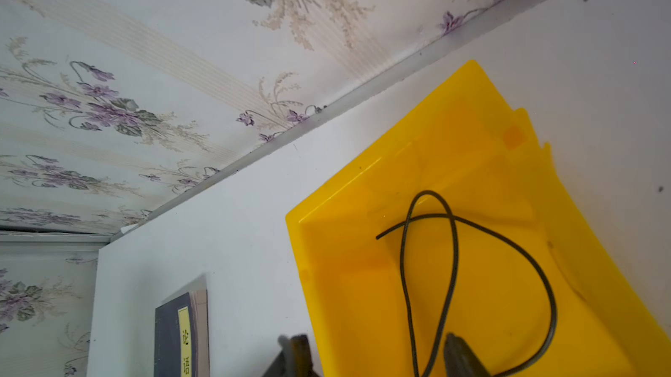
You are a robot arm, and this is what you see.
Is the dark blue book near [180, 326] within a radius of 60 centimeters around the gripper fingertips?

Yes

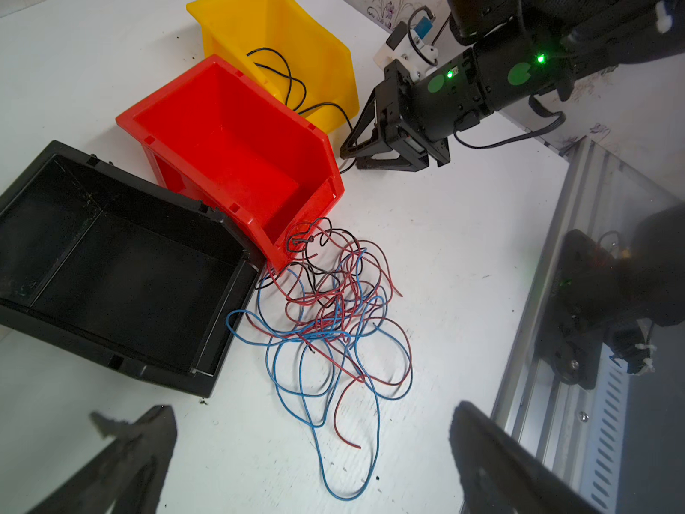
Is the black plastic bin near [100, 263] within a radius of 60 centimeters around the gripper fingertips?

Yes

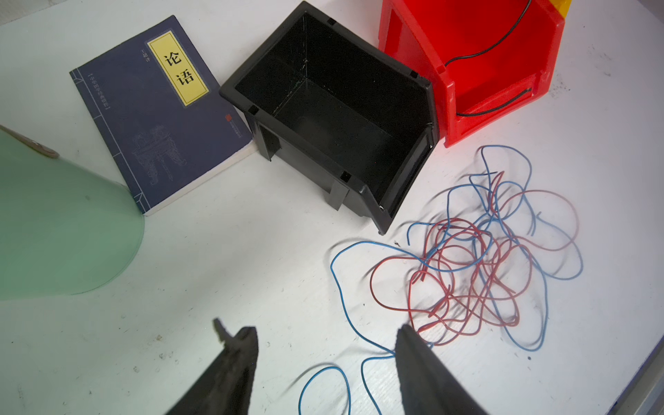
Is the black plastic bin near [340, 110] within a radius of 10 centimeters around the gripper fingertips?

No

